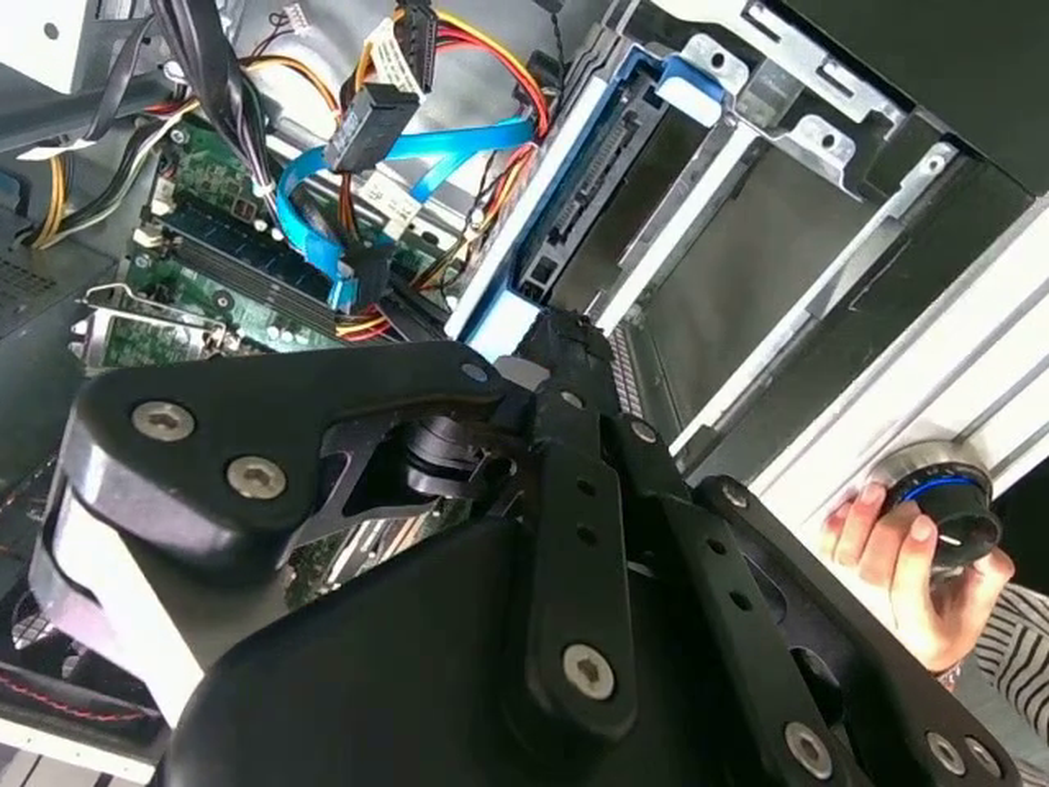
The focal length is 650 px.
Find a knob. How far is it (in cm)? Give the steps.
Pixel: (941, 476)
Edge pixels: (915, 445), (969, 563)
Size in the image = √((969 − 915)² + (563 − 445)²) = 130 px
True size ≈ 7.5 cm
Distance from the camera = focal length × true size / size in the image = 650 × 7.5 / 130 = 37.5 cm
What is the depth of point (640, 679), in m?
0.073
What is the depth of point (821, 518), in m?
0.438
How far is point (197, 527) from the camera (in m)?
0.064
